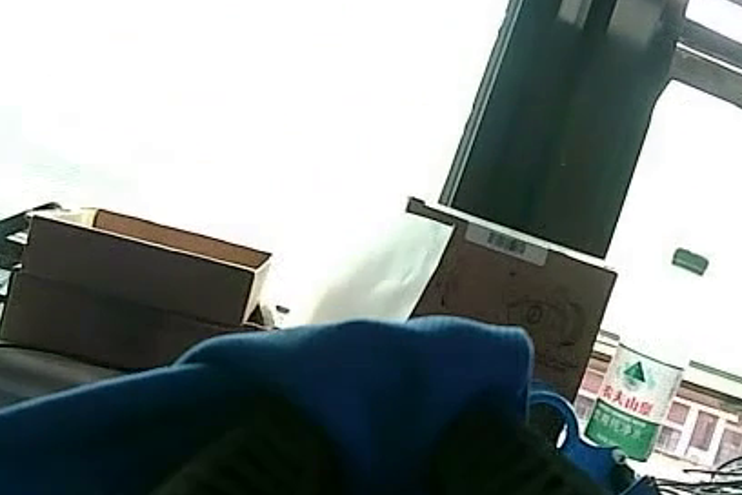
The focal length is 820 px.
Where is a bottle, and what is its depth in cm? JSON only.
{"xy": [653, 352], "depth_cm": 70.8}
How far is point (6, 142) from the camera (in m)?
0.855
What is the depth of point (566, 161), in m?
0.815
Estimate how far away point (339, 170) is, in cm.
89.2
